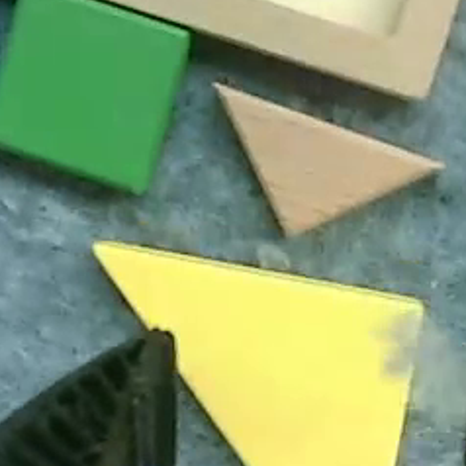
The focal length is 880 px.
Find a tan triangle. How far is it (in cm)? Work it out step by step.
Position in the image: (318, 169)
Opposite edges: (290, 236), (330, 123)
Size in the image = sqrt((330 - 290)**2 + (236 - 123)**2) = 120 px
Real size ~ 2.4 cm
Distance from the camera = focal length * real size / size in the image = 880 * 2.4 / 120 = 17.6 cm
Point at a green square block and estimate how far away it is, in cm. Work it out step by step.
Position in the image: (87, 81)
Opposite edges: (2, 59), (170, 114)
Size in the image = sqrt((170 - 2)**2 + (114 - 59)**2) = 177 px
Real size ~ 3.5 cm
Distance from the camera = focal length * real size / size in the image = 880 * 3.5 / 177 = 17.4 cm
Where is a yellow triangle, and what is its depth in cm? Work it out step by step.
Position in the image: (282, 355)
Opposite edges: (225, 435), (415, 300)
Size in the image = sqrt((415 - 225)**2 + (435 - 300)**2) = 233 px
Real size ~ 4.8 cm
Distance from the camera = focal length * real size / size in the image = 880 * 4.8 / 233 = 18.1 cm
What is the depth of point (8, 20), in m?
0.19
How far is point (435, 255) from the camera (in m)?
0.18
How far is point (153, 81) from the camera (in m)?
0.17
